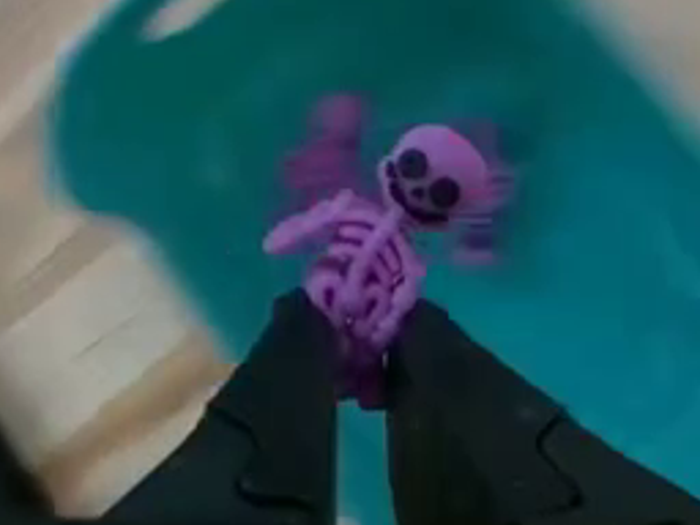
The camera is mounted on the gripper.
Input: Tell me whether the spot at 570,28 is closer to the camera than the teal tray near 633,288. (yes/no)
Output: Yes
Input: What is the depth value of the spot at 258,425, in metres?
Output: 0.073 m
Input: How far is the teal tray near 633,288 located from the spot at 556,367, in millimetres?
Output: 25 mm
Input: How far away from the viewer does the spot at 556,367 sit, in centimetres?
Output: 21.4 cm
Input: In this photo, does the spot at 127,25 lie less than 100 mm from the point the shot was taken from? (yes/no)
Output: No
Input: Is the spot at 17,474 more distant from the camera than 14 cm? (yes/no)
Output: Yes
